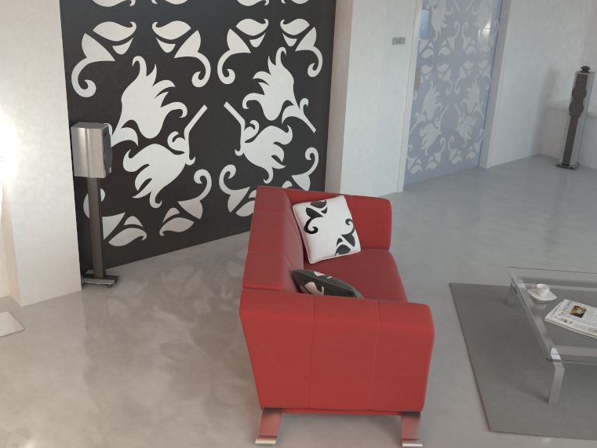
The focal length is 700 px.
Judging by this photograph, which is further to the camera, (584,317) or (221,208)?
(221,208)

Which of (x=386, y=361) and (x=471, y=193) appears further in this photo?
(x=471, y=193)

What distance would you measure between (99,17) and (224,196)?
1704 mm

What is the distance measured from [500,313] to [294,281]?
5.82 feet

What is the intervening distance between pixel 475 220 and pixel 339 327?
3479mm

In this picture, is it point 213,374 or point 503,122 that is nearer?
point 213,374

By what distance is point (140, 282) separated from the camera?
492 centimetres

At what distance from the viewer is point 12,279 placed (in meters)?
4.56

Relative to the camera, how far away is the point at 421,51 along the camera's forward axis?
6725 millimetres

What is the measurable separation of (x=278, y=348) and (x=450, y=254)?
2.69 m

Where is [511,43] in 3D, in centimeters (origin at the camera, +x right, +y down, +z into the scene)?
(233, -197, 751)

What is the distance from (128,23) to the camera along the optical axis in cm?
461

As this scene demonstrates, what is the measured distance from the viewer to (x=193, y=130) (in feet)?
17.1

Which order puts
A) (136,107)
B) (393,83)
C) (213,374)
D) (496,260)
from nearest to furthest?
(213,374) → (136,107) → (496,260) → (393,83)

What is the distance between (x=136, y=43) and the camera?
15.4 feet

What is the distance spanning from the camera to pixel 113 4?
450 cm

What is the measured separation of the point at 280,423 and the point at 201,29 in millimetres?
2889

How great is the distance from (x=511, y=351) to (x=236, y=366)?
1676 millimetres

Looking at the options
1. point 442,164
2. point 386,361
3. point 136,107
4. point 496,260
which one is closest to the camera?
point 386,361

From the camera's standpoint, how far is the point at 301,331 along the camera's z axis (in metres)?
3.23

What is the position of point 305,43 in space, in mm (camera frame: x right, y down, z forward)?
(58, -1463, 5633)

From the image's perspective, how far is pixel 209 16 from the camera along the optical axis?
498 cm

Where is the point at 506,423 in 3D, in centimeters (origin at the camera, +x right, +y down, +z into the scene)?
(108, 103, 357)
